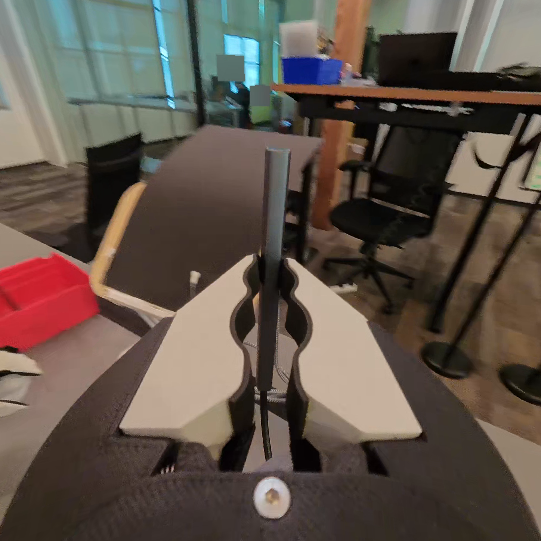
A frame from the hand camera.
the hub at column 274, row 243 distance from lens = 12.8 centimetres
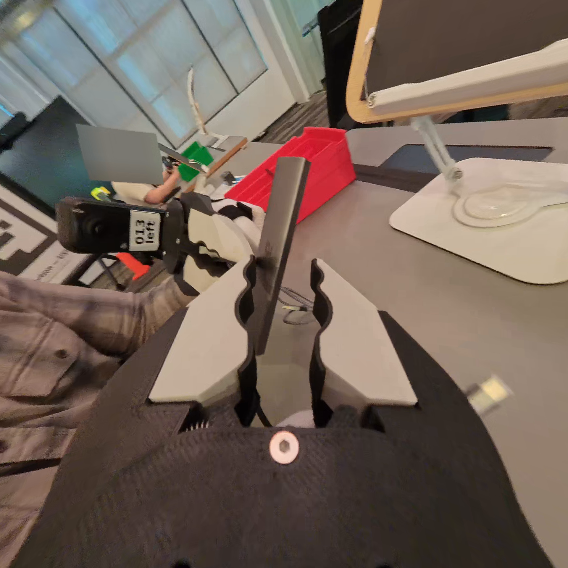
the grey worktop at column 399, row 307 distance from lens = 29.6 centimetres
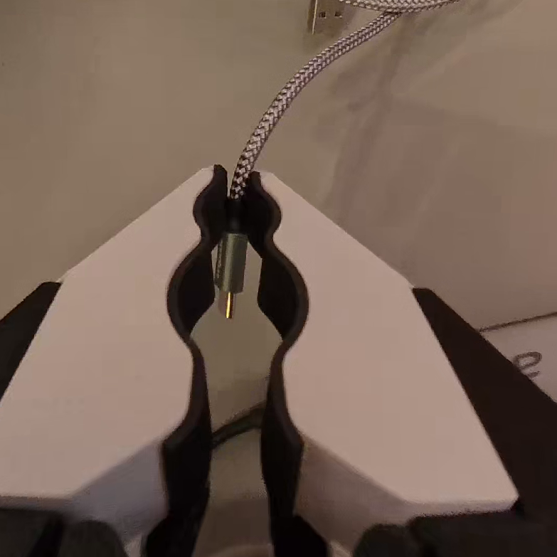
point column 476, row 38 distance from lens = 17.6 centimetres
